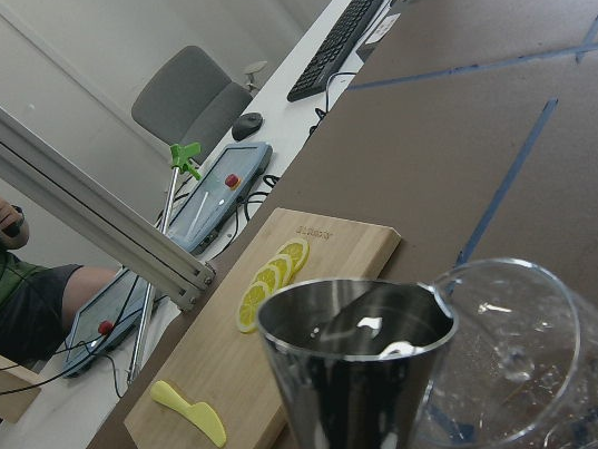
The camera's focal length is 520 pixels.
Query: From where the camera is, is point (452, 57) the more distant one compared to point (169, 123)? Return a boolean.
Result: false
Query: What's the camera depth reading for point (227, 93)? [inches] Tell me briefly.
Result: Around 92.3 inches.
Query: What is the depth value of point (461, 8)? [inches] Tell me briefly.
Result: About 29.6 inches from the camera.
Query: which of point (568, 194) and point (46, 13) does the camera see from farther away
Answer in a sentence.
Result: That's point (46, 13).
